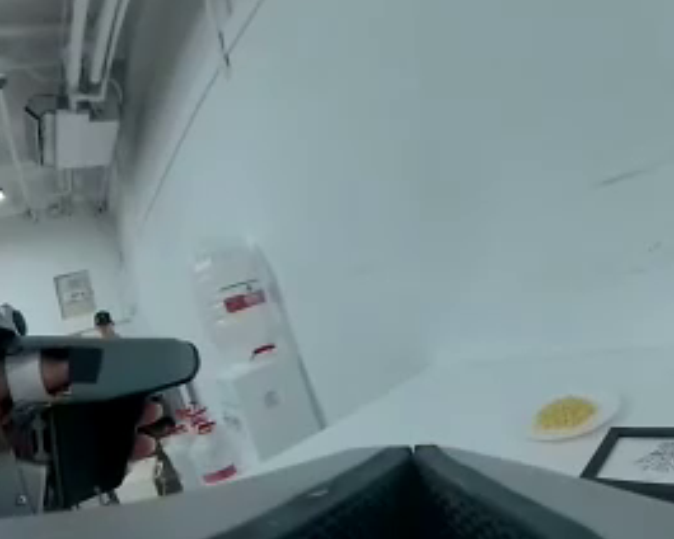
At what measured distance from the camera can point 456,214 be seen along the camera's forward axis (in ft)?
2.707

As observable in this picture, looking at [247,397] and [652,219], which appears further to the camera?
[247,397]

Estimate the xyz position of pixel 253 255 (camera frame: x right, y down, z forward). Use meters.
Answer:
(-0.353, -0.058, 1.634)

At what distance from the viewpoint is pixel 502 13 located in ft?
2.061

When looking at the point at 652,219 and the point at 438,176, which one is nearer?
the point at 652,219

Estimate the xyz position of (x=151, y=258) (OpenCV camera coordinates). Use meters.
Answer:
(-1.699, -0.098, 3.470)

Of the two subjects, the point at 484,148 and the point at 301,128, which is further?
the point at 301,128

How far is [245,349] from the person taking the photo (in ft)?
5.050

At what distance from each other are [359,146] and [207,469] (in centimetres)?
205.3

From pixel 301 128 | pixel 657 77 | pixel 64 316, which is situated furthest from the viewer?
pixel 64 316

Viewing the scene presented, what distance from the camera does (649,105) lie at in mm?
458

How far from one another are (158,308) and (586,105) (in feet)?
12.507

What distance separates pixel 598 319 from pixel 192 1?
8.056ft

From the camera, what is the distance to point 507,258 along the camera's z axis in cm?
74.4

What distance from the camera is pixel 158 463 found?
2565 millimetres

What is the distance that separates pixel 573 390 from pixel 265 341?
1241mm

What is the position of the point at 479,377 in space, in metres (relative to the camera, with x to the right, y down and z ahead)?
(0.292, 0.231, 0.750)

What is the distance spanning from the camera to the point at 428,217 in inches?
35.24

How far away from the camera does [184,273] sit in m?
2.661

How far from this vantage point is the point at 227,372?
1.520m

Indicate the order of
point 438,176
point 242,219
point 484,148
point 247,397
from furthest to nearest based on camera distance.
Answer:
point 242,219 → point 247,397 → point 438,176 → point 484,148

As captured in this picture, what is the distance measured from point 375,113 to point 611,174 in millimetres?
620

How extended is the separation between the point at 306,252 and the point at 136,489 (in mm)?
2118
